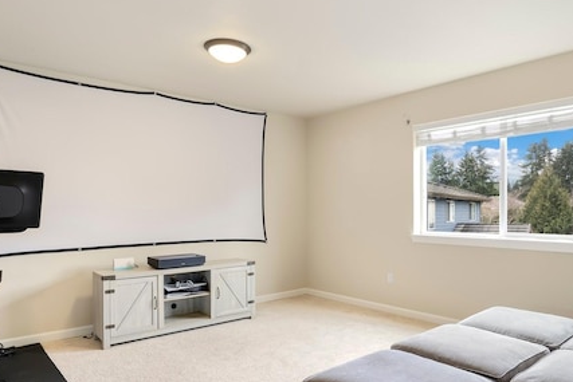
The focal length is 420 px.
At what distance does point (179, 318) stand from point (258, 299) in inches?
45.3

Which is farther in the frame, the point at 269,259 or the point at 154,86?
the point at 269,259

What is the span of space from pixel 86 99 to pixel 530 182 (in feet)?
13.6

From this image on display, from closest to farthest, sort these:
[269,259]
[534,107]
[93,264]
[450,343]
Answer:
[450,343], [534,107], [93,264], [269,259]

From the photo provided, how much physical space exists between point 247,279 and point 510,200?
8.99ft

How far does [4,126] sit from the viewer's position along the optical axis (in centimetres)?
376

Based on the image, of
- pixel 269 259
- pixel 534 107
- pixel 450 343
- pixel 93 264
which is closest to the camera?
pixel 450 343

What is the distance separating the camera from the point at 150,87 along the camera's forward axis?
4489 millimetres

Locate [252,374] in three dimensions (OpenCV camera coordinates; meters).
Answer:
(-0.23, 1.31, 3.00)

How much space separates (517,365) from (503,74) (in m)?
2.71

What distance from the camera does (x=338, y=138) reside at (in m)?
5.26

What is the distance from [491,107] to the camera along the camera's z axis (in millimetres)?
3700

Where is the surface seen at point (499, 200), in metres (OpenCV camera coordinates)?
(2.01, 0.09, 3.79)

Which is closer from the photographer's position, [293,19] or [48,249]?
[293,19]

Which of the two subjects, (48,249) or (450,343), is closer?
(450,343)

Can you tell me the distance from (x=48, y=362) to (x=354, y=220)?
325 cm

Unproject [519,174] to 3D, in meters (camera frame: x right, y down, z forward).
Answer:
(2.12, -0.15, 3.65)

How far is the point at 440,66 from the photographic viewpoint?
358cm

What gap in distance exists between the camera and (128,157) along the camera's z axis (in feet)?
14.2

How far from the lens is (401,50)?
3250mm

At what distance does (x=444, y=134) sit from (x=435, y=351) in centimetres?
269

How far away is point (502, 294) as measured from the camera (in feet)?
11.8

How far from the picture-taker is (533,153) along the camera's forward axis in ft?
11.6
